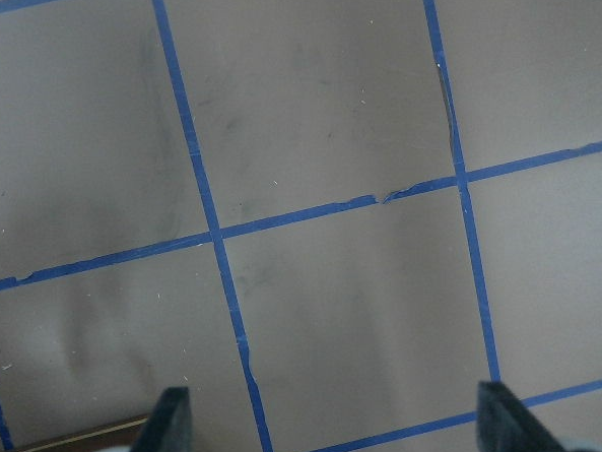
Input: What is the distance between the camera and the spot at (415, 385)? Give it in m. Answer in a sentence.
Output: The spot at (415, 385) lies at roughly 0.475 m from the camera.
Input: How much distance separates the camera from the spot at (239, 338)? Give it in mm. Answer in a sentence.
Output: Along the camera's viewing axis, the spot at (239, 338) is 456 mm out.
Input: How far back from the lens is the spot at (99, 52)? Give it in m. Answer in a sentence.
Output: The camera is separated from the spot at (99, 52) by 0.413 m.
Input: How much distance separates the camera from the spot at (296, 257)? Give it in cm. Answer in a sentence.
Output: Looking through the camera, the spot at (296, 257) is about 45.0 cm away.
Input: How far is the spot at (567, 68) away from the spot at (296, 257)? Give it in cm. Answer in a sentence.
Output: The distance separating the spot at (567, 68) and the spot at (296, 257) is roughly 31.0 cm.
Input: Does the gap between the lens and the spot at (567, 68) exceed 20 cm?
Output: yes
